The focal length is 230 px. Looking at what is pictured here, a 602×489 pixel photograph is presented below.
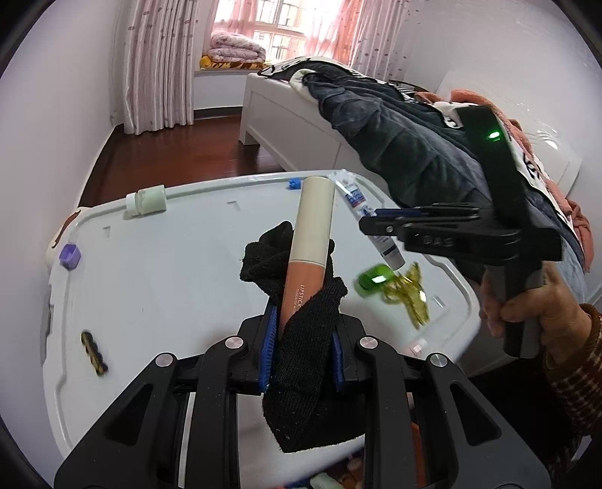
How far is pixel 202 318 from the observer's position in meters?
0.227

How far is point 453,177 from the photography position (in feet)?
1.259

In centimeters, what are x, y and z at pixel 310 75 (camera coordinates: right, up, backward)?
(2.8, 64.0, -71.0)

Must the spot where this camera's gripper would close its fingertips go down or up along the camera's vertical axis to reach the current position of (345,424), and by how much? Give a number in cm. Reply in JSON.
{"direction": "down", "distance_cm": 4.0}

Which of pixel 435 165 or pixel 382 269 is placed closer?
pixel 382 269

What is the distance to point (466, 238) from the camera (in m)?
0.111

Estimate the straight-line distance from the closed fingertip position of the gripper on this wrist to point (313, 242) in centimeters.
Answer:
3.9

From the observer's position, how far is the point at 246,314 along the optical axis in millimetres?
245

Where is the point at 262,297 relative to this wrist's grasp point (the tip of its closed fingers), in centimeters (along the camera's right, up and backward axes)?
(-4.7, -2.8, -13.4)

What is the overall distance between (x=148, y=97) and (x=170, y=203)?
1543 mm

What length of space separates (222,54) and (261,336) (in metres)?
2.035

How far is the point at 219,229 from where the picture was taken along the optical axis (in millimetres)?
325

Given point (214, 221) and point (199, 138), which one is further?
point (199, 138)

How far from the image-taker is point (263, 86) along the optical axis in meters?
0.953

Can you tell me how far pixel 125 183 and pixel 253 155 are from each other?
77.2cm

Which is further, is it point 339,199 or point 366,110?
point 366,110

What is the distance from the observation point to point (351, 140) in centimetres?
54.7

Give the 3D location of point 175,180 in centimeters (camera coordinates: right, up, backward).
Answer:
(-64.3, 32.4, -101.6)

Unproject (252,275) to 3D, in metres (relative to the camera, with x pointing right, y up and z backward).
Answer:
(-0.028, -0.017, -0.127)

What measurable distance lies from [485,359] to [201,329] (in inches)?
23.44

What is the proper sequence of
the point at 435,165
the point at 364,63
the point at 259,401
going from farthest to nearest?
the point at 364,63, the point at 435,165, the point at 259,401

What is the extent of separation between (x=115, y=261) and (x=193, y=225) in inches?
5.21

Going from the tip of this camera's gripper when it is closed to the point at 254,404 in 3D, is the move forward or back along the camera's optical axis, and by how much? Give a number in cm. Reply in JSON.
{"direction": "forward", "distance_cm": 4.6}

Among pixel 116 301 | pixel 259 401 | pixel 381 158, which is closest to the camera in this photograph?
pixel 259 401

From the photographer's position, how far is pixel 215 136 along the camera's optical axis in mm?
1424

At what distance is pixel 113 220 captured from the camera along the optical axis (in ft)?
0.928

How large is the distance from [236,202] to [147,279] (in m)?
0.195
